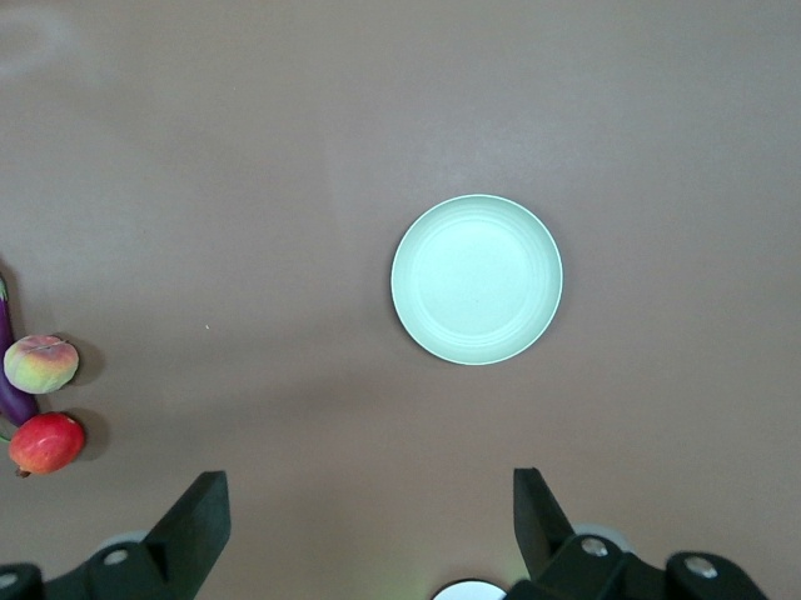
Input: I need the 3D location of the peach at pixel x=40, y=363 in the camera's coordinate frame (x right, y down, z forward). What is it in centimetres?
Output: -46.6, 7.9, 61.6
